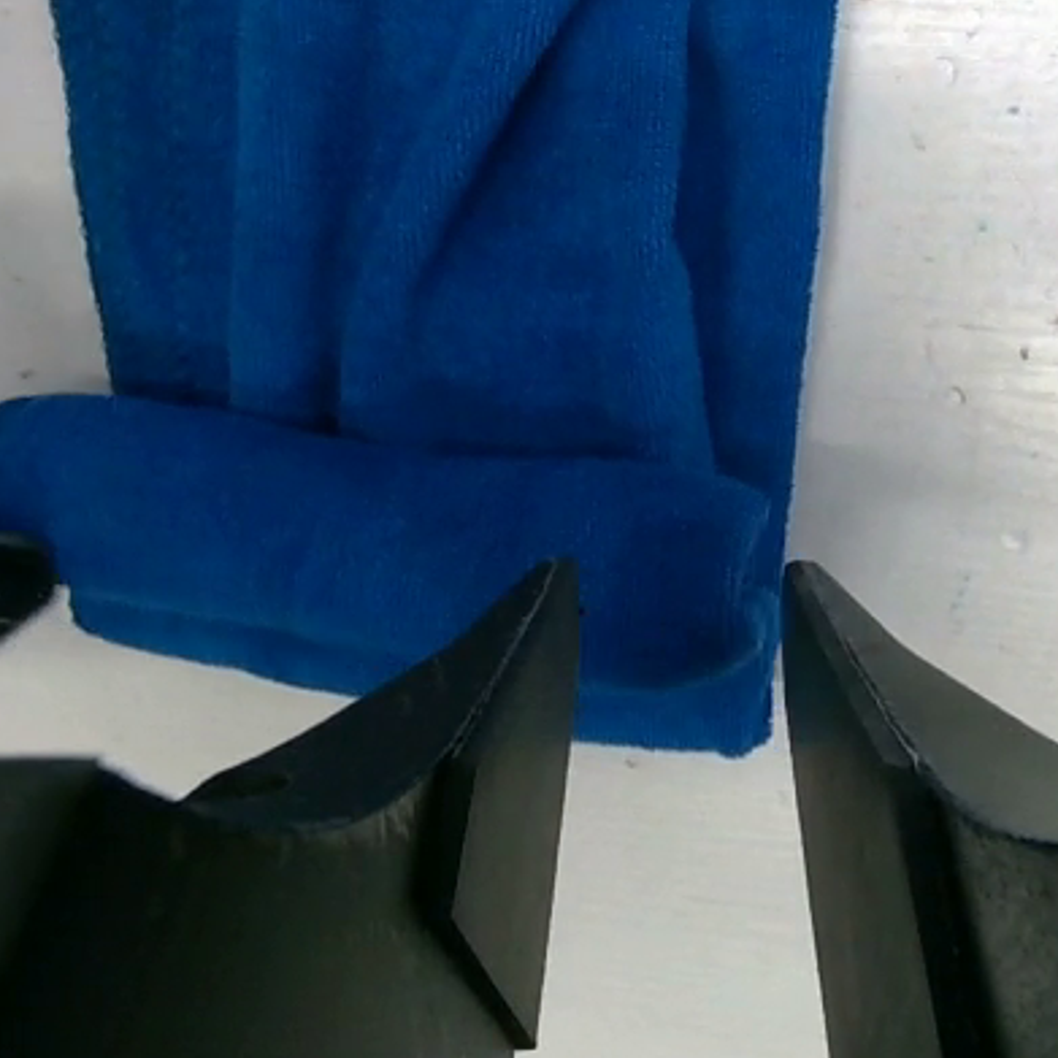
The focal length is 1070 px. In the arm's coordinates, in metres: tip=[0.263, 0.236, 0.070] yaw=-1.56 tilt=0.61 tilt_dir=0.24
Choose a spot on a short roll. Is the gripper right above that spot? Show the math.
Short roll: at (366, 539)
Where the gripper would land: (705, 524)
Error right in the picture ≈ -0.058 m
Error up in the picture ≈ -0.005 m
Picture right, in the arm's axes = (cos(yaw), sin(yaw)) = (cos(-1.56), sin(-1.56)) = (0.011, -1.000)
Picture up, in the arm's axes = (-sin(yaw), cos(yaw)) = (1.000, 0.011)
Move = error right × picture right + error up × picture up = -0.058 × (0.011, -1.000) + (-0.005) × (1.000, 0.011) = (-0.006, 0.058) m
New position = tip + move = (0.263, 0.236) + (-0.006, 0.058) = (0.257, 0.294) m
Length of the move = √((-0.006)² + 0.058²) = 0.058 m
Lined up (within 0.02 m)? 0.058 ≥ 0.02, so no
